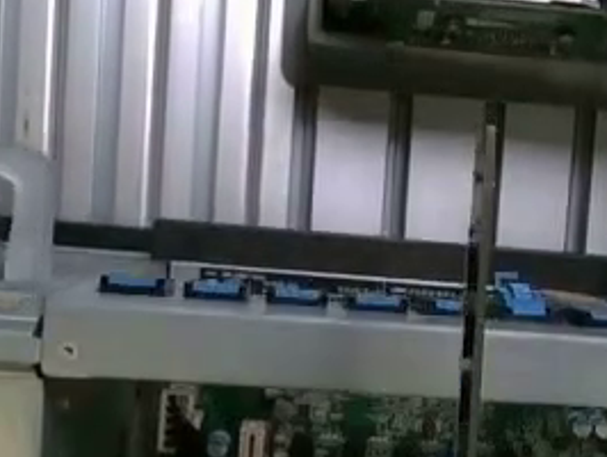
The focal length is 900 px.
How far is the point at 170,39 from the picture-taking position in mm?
373

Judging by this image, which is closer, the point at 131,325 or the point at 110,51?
the point at 131,325

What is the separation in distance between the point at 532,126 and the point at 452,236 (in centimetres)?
5.8

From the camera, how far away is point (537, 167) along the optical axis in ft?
1.24

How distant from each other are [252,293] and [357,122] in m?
0.15

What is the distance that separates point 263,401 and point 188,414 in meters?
0.03

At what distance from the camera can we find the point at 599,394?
20.7cm

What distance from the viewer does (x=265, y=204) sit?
37.6 cm

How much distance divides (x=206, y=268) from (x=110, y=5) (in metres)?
0.11

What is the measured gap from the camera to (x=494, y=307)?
9.15 inches

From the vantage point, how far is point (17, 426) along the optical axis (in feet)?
0.69

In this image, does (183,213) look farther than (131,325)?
Yes

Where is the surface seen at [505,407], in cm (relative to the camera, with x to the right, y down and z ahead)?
(8.3, 7.4, 36.0)

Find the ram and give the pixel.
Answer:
[473, 282]

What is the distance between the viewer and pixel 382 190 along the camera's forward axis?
0.38 meters

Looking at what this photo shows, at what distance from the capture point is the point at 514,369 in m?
0.21

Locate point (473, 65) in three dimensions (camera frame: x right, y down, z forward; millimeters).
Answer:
(69, -66, 363)

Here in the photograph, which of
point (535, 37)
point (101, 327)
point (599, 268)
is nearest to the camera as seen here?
point (101, 327)
